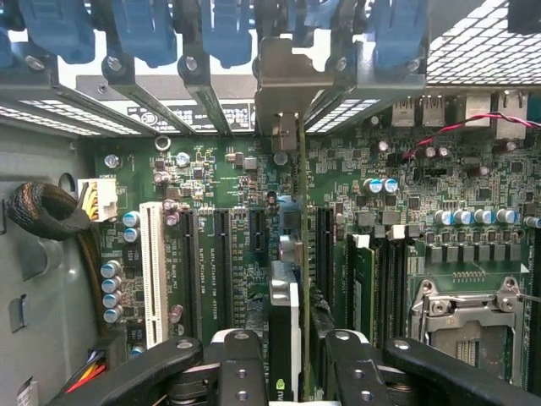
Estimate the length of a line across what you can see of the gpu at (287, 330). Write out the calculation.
Physical span: about 1.2 cm
Edges: (269, 330), (300, 330)
Span in pixels = 300 - 269 = 31 px
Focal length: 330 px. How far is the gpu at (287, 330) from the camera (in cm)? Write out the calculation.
Depth = focal length * physical span / span in pixels = 330 * 1.2 / 31 = 12.8 cm
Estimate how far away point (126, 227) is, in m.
0.20
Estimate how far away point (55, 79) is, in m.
0.09
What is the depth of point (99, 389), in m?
0.08
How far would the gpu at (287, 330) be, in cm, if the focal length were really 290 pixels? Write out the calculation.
Depth = focal length * physical span / span in pixels = 290 * 1.2 / 31 = 11.2 cm
